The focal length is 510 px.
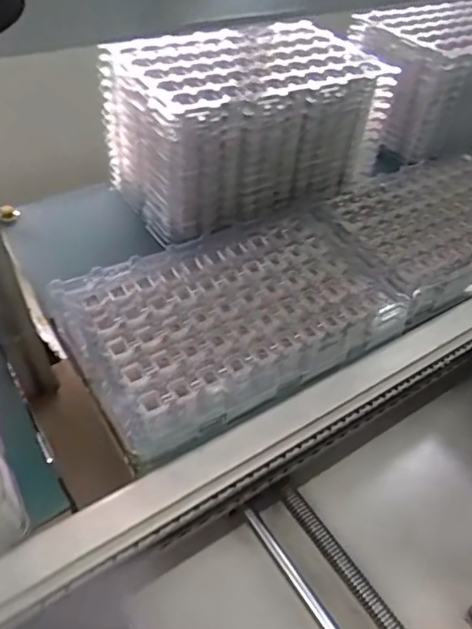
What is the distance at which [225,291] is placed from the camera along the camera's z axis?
55.6 cm

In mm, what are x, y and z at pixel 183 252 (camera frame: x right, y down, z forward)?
(-62, -73, 606)

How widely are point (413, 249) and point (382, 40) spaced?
0.394m

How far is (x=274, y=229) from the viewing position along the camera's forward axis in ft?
2.061

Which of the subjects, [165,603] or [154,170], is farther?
[154,170]

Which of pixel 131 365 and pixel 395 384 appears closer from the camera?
pixel 131 365

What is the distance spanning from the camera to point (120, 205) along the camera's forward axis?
716mm

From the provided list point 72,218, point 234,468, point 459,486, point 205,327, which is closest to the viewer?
point 234,468

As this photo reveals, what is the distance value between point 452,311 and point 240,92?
35.8 cm

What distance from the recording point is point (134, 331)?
1.679 ft

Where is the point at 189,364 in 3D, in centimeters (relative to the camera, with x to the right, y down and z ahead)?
(-4.4, 4.8, 48.5)

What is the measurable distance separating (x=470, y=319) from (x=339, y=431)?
22.9 cm

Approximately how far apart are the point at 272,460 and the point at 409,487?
0.221 m

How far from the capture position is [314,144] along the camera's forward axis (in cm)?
67.8

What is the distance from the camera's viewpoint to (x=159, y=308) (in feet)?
1.773

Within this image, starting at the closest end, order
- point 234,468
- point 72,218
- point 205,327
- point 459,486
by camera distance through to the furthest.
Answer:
point 234,468
point 205,327
point 459,486
point 72,218

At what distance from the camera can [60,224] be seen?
0.713 m

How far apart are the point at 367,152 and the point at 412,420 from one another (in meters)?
0.381

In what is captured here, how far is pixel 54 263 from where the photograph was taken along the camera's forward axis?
0.682 metres

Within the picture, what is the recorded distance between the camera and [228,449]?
466 mm

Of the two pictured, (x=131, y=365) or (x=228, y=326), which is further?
(x=228, y=326)

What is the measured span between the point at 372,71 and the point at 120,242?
1.310 feet

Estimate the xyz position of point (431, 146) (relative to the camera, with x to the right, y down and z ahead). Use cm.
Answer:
(32.9, -28.2, 85.0)
